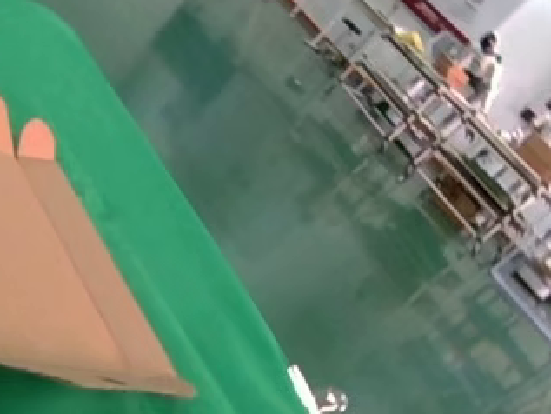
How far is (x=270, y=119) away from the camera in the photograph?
13.743ft

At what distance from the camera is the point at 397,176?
5.115m

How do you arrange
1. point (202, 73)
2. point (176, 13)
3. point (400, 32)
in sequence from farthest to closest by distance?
1. point (400, 32)
2. point (176, 13)
3. point (202, 73)

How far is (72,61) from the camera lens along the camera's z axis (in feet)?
2.725

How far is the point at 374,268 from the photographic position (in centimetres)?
354.5

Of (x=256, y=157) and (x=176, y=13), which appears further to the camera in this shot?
(x=176, y=13)

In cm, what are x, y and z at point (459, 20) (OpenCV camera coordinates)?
(159.4, -162.6, 611.1)

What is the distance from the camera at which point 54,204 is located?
58.6 centimetres

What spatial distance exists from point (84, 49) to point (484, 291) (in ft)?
12.593

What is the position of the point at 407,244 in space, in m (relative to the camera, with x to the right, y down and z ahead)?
(0.765, 0.221, 4.052)

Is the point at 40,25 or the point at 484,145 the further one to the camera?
the point at 484,145

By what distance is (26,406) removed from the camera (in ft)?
1.346

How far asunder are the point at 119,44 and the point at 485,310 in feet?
8.461

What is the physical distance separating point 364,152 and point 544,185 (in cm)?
122.9

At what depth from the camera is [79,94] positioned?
78.3cm

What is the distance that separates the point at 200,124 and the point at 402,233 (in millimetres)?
1430

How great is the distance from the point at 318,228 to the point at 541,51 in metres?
3.346

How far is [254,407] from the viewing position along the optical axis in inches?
22.77

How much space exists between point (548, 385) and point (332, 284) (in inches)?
61.42

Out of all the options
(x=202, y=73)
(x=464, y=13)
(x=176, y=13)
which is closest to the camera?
(x=202, y=73)

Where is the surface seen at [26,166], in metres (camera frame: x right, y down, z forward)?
(-0.223, -0.037, 0.597)

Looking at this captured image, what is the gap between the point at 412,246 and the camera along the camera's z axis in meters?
4.097

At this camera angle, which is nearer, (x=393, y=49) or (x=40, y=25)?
(x=40, y=25)
